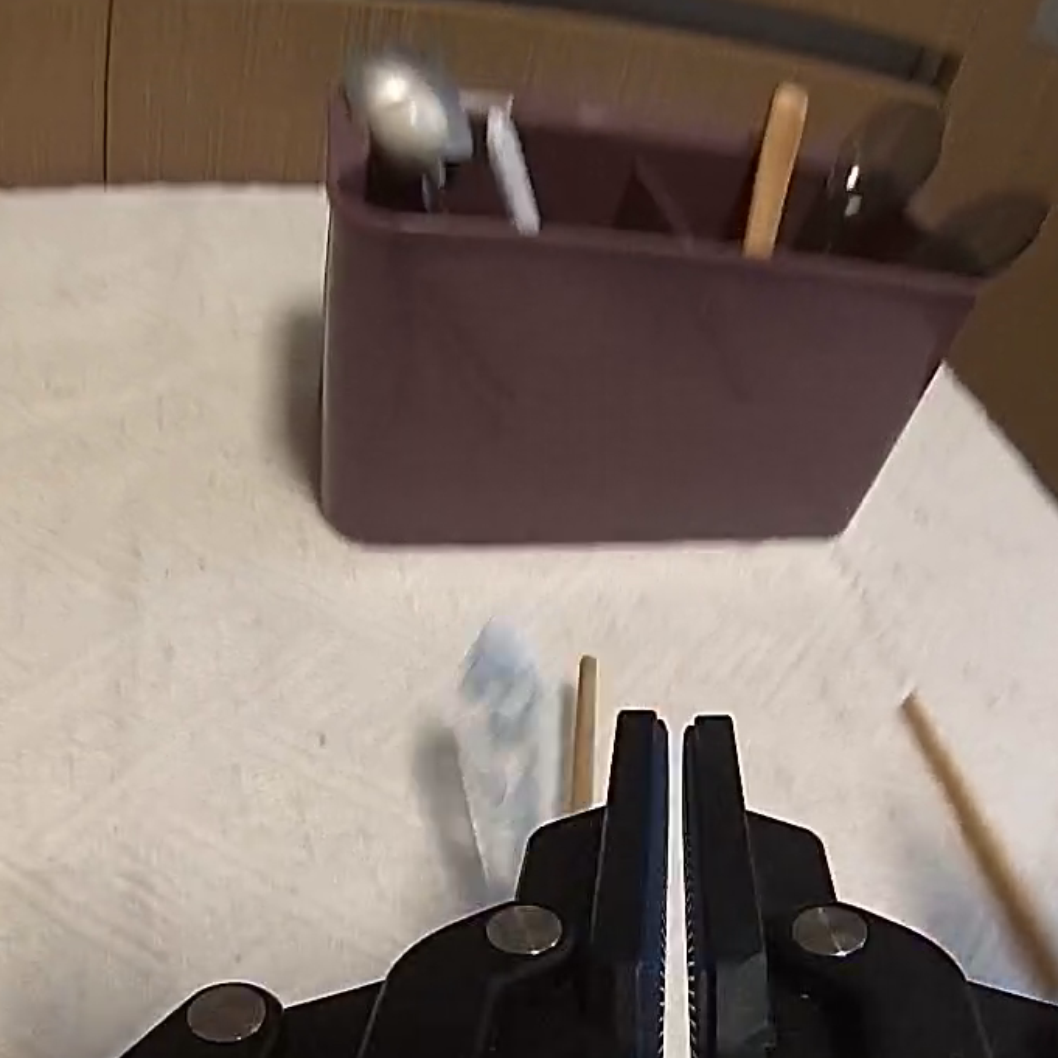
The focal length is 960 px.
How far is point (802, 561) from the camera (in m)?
0.31
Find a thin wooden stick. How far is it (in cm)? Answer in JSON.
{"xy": [1047, 967], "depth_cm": 21.6}
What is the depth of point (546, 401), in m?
0.24
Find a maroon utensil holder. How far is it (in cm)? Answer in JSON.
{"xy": [598, 378], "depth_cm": 24.5}
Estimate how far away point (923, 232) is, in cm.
28.9
